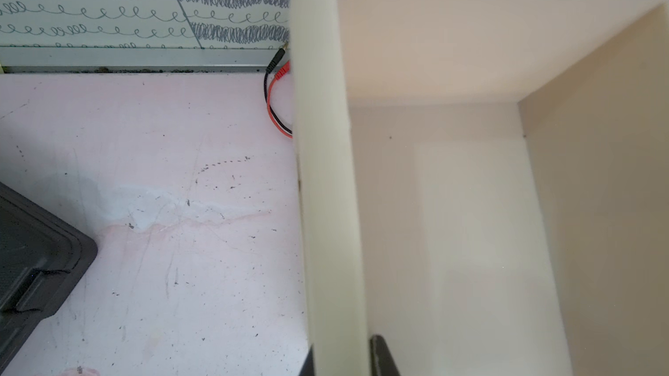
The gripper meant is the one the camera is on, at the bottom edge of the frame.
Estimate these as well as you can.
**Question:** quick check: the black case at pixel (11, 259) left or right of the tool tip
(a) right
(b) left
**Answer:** b

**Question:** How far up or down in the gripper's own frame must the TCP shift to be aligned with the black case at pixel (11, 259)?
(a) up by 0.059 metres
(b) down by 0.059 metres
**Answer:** b

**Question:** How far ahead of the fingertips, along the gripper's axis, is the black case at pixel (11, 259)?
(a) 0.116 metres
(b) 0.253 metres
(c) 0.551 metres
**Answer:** a

